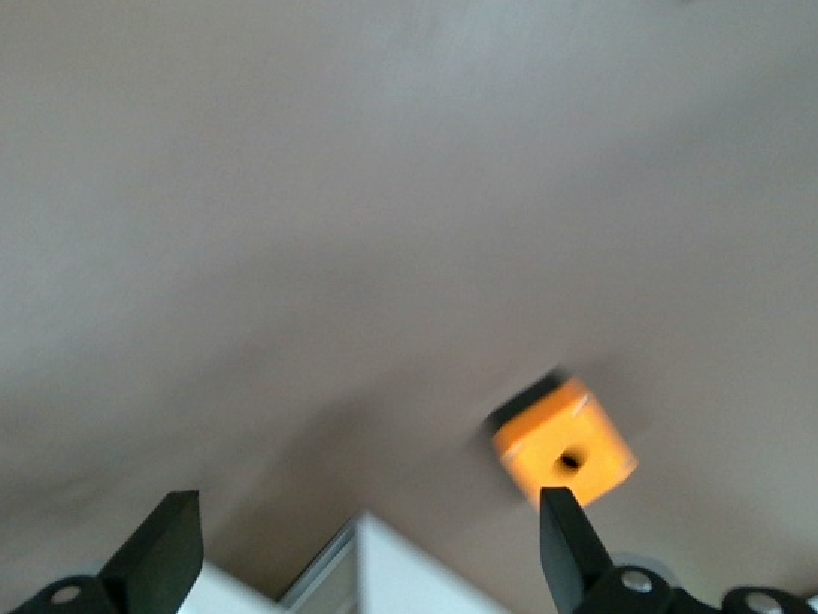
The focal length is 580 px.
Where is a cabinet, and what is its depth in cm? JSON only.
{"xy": [420, 601], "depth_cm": 43.8}
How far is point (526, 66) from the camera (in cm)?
42.7
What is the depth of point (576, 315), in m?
0.475
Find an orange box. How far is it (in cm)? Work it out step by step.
Location: (564, 444)
Edges: (521, 392), (596, 500)
Span in the image = sqrt((596 - 521)^2 + (500 - 392)^2) = 131 px
Actual span: about 9.9 cm
Depth = focal length * actual span / span in the image = 580 * 9.9 / 131 = 43.8 cm
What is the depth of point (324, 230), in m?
0.445
